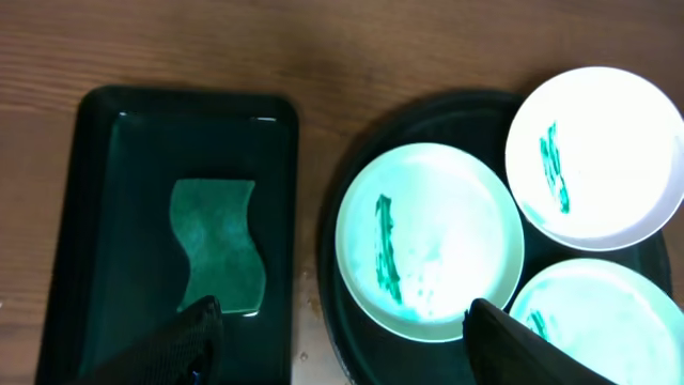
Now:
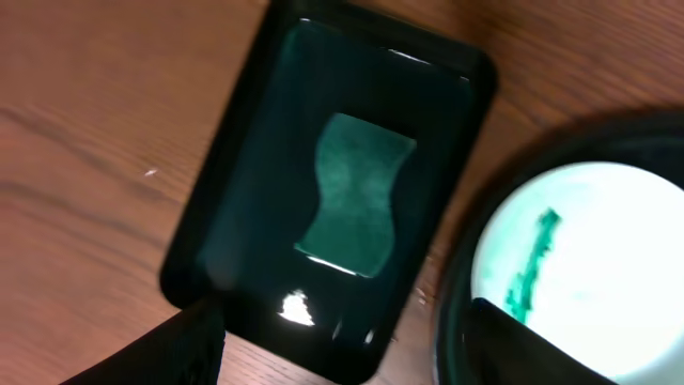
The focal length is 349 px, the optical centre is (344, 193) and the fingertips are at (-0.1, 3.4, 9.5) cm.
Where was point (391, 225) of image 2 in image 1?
[258, 256]
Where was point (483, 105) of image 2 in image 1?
[295, 135]
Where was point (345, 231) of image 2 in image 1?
[218, 277]
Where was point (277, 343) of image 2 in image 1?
out of view
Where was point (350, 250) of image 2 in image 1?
[228, 293]
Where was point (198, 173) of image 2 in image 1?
[50, 286]
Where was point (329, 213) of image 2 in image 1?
[199, 268]
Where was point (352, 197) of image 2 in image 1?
[214, 246]
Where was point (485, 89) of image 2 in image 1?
[293, 123]
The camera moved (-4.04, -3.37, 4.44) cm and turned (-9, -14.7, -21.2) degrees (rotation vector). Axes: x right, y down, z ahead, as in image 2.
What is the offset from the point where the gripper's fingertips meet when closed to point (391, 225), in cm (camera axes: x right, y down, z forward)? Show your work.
In image 1: (258, 256)
Lens distortion: small
Corrected for the turn = (258, 256) rotated by (9, 14.7, 21.2) degrees = (342, 183)
Parallax in x = 342 - 391 = -49 px
Pixels from centre = 342 - 344 = -2 px
Depth = (focal length * move right - pixels from centre * move ahead) / parallax = (349 * (-4.04) - (-2) * 4.44) / (-49) = (-1409.96 - (-8.88)) / (-49) = -1401.08 / (-49) = 28.6 cm
Right of the camera = (x - centre x) * depth / focal length = (391 - 344) * 28.6 / 349 = 3.9 cm
Down from the camera = (y - centre y) * depth / focal length = (225 - 193) * 28.6 / 349 = 2.6 cm
Offset = (right, down, depth) - fingertips = (3.9, 2.6, 28.6) - (-0.1, 3.4, 9.5) = (4.0, -0.8, 19.1) cm
Would the fingertips close on that exact spot? no
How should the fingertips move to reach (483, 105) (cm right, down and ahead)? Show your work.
In image 1: (295, 135)
Lens distortion: small
Corrected for the turn = (295, 135) rotated by (9, 14.7, 21.2) degrees = (419, 79)
Parallax in x = 419 - 483 = -64 px
Pixels from centre = 419 - 344 = 75 px
Depth = (focal length * move right - pixels from centre * move ahead) / parallax = (349 * (-4.04) - 75 * 4.44) / (-64) = (-1409.96 - 333) / (-64) = -1742.96 / (-64) = 27.2 cm
Right of the camera = (x - centre x) * depth / focal length = (483 - 344) * 27.2 / 349 = 10.8 cm
Down from the camera = (y - centre y) * depth / focal length = (105 - 193) * 27.2 / 349 = -6.9 cm
Offset = (right, down, depth) - fingertips = (10.8, -6.9, 27.2) - (-0.1, 3.4, 9.5) = (10.9, -10.3, 17.7) cm
Would the fingertips close on that exact spot? no
